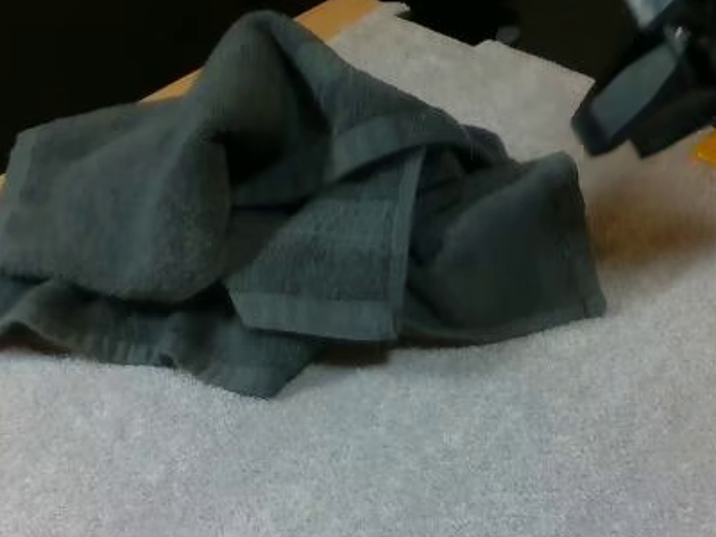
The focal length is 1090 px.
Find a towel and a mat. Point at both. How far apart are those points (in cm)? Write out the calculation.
Towel: pixel (292, 208), depth: about 56.3 cm
Mat: pixel (613, 477), depth: about 49.5 cm
Gap across the image: about 20.8 cm
Depth gap = 56.3 - 49.5 = 6.8 cm
Distance = sqrt(gap across the image^2 + depth gap^2) = sqrt(20.8^2 + 6.8^2) = 21.9 cm
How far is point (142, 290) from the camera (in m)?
0.54
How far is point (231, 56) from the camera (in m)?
0.55
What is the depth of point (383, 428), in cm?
51.7
